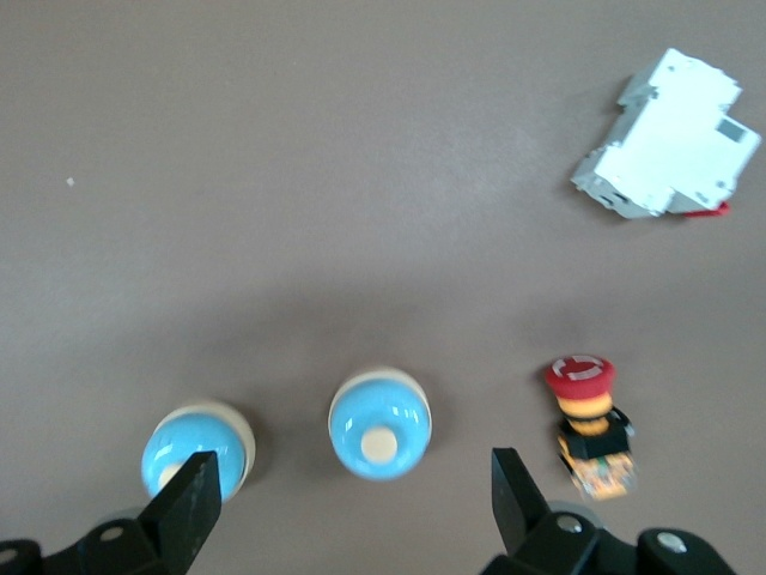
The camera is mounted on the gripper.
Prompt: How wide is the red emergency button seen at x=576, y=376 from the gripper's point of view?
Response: About 36 mm

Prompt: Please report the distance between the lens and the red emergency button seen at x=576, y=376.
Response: About 260 mm

